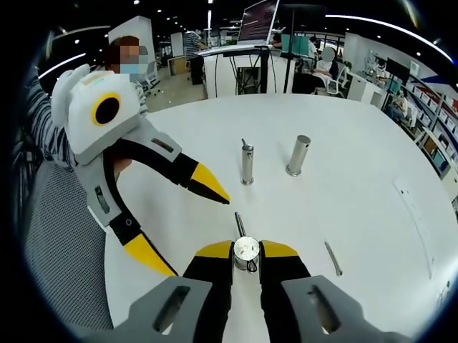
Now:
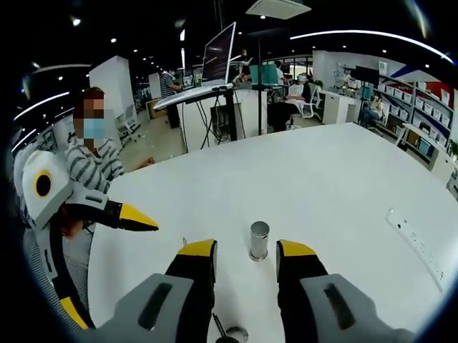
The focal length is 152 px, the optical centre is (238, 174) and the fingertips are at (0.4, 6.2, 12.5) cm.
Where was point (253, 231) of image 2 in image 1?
[299, 139]
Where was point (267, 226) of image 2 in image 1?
[309, 138]
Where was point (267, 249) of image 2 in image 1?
[301, 168]
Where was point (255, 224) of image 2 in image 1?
[299, 136]
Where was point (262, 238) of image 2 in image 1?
[305, 146]
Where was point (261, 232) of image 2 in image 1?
[305, 140]
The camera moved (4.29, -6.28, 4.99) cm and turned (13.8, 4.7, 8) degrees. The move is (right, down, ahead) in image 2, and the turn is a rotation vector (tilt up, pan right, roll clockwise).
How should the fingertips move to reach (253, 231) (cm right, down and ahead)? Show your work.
Same point in image 1: (299, 139)
Lens distortion: too large to triangulate
Depth ≈ 14.4 cm
Right of the camera ≈ 1.5 cm
Down from the camera ≈ 5.7 cm
From the fingertips = (right, down, depth) - fingertips = (1.5, 5.7, 14.4) - (0.4, 6.2, 12.5) = (1.1, -0.5, 1.9) cm
Would the fingertips close on that exact spot? no
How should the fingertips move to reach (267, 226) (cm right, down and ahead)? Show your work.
Same point in image 1: (309, 138)
Lens distortion: too large to triangulate
Depth ≈ 14.6 cm
Right of the camera ≈ 2.9 cm
Down from the camera ≈ 5.2 cm
From the fingertips = (right, down, depth) - fingertips = (2.9, 5.2, 14.6) - (0.4, 6.2, 12.5) = (2.5, -1.0, 2.1) cm
Would the fingertips close on that exact spot? no
